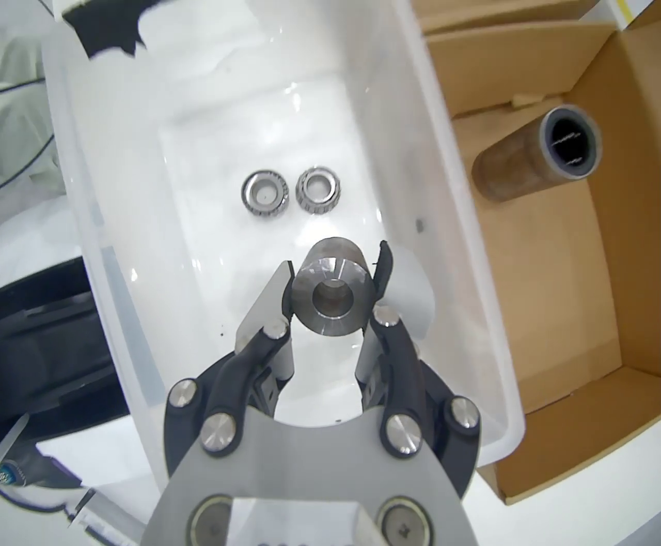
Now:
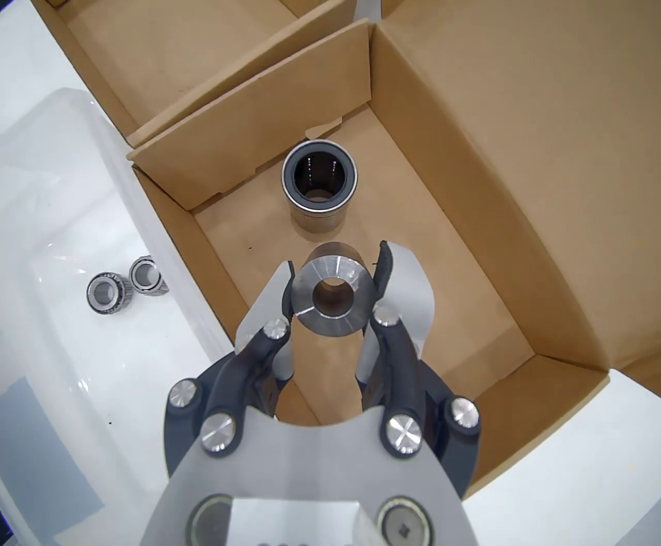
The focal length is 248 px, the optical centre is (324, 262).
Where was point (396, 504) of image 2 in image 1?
on the gripper
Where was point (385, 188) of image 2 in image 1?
hidden
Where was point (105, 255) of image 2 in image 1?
[264, 154]
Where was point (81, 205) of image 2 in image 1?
[246, 91]
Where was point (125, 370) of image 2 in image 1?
[257, 280]
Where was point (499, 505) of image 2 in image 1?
[557, 485]
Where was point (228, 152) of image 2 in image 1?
[450, 89]
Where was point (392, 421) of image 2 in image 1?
on the gripper
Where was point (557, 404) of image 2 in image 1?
out of view
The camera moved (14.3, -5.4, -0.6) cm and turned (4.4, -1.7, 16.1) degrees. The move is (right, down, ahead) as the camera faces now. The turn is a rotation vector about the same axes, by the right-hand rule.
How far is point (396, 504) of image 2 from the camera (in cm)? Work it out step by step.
Match in image 1: it moves with the camera, so can't triangulate
Estimated depth ≈ 4.5 cm
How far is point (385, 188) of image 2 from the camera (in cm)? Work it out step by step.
Match in image 1: hidden, so can't triangulate
Estimated depth ≈ 22.6 cm
